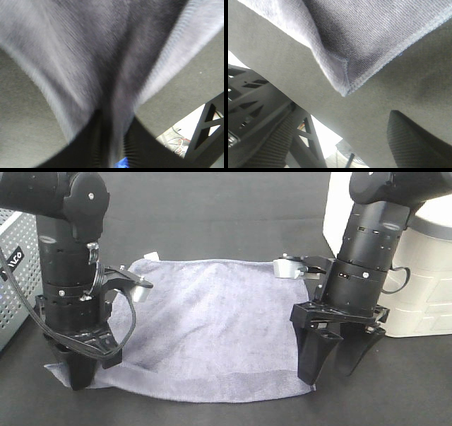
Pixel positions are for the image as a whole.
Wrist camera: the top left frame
How do I get my jaws over to the towel located at 105,52? Need all three directions. Report lengths in centimeters. Use signs: + is right and up and forward. [-0.4, +4.4, +2.3]
